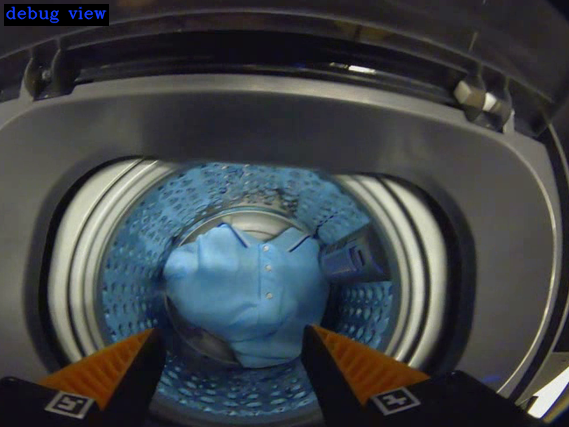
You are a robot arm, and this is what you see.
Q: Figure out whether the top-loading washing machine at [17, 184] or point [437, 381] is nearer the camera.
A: point [437, 381]
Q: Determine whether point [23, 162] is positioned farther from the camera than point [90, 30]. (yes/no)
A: yes
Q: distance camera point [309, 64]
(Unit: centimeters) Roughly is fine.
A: about 13 cm
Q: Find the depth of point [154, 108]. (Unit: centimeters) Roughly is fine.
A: about 12 cm
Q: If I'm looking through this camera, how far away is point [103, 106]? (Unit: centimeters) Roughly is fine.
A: about 11 cm
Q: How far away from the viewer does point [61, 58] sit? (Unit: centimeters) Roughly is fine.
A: about 10 cm
